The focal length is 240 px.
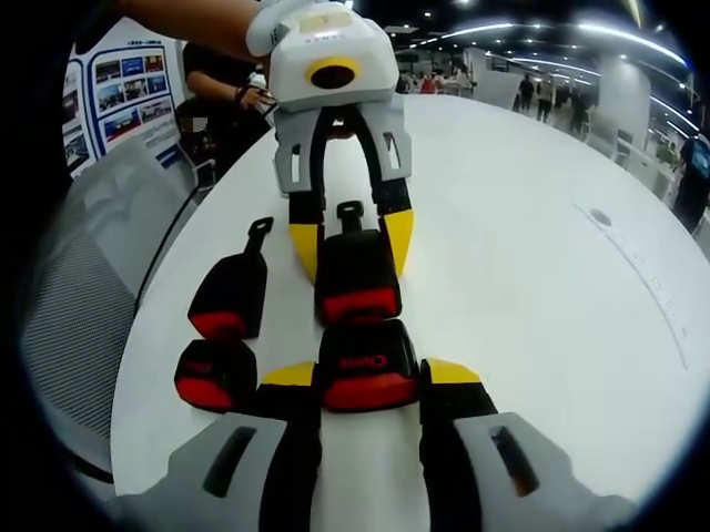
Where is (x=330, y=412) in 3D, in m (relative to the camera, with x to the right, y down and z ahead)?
(-0.018, 0.085, 0.113)

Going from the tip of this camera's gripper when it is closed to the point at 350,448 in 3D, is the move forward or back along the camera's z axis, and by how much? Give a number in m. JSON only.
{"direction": "back", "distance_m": 0.029}

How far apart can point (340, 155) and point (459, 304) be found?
35.7 centimetres

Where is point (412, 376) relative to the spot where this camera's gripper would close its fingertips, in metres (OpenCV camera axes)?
(0.020, -0.009, -0.026)

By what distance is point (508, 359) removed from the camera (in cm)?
11.8

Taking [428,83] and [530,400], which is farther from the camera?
[428,83]

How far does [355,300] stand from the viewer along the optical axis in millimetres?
132

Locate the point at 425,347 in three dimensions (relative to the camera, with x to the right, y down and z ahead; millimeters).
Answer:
(40, 53, 136)

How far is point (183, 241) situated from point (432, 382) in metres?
0.357

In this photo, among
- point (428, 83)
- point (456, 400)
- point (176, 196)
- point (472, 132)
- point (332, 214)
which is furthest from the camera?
point (428, 83)

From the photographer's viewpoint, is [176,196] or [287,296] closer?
[287,296]

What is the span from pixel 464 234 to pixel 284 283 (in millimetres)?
169

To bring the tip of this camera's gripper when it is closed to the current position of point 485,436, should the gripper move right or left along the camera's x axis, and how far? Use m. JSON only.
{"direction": "right", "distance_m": 0.032}

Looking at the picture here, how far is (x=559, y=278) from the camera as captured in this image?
0.152m

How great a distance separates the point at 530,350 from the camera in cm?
11.8

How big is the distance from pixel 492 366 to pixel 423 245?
11.9cm

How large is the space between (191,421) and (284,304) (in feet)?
0.402

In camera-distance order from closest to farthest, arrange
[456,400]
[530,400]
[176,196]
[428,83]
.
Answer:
[456,400], [530,400], [176,196], [428,83]

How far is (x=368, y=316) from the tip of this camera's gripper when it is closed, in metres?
0.032

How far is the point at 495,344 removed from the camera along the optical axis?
0.420 feet

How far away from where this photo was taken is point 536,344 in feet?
0.393

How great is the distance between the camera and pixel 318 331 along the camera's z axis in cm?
15.3

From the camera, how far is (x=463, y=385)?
0.080m

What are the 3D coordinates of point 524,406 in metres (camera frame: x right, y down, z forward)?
(0.096, 0.085, 0.094)

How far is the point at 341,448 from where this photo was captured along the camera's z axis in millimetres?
97

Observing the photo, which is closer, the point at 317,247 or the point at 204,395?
the point at 204,395

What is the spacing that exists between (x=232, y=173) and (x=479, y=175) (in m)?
0.502
